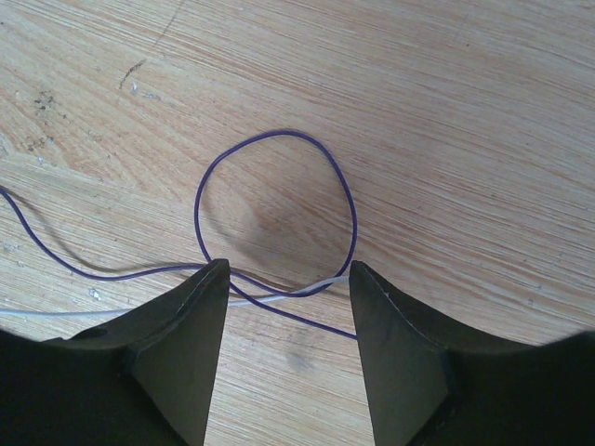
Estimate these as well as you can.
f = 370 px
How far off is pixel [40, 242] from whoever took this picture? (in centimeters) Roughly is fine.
The z-distance from the camera to pixel [40, 242] is 17cm.
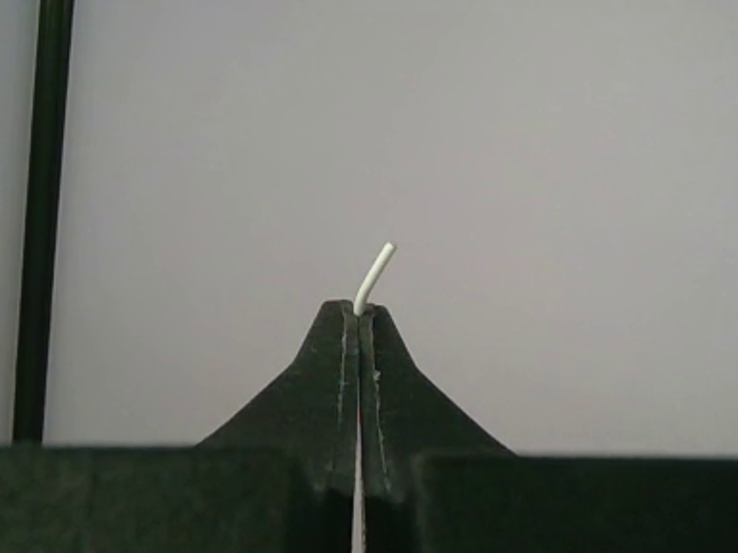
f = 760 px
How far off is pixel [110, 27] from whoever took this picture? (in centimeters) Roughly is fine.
The z-distance from the camera to pixel [110, 27] is 90cm.
